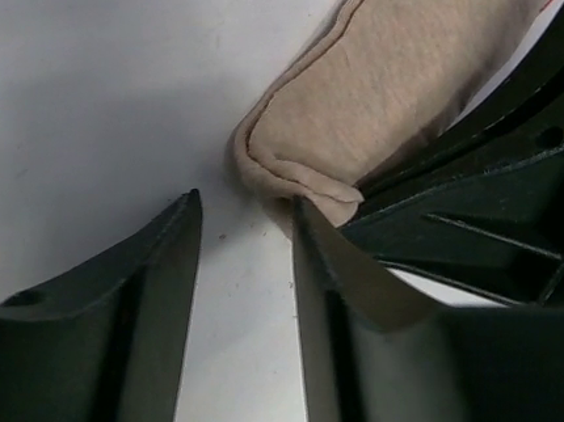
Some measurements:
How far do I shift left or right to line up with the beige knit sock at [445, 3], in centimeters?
Around 7 centimeters right.
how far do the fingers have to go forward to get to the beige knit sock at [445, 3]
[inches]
About 3 inches, forward only.
